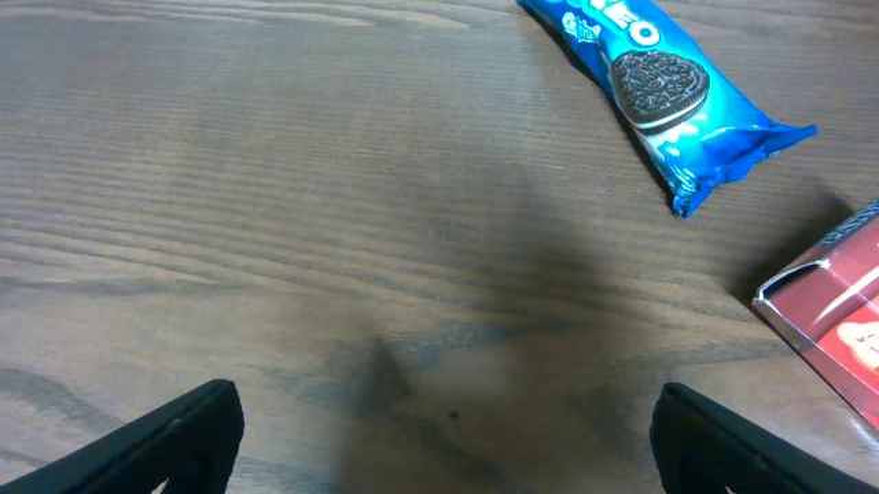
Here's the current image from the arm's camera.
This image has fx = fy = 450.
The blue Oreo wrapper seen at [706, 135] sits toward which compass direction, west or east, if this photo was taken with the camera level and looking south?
West.
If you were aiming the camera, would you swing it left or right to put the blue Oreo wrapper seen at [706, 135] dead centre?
Right.
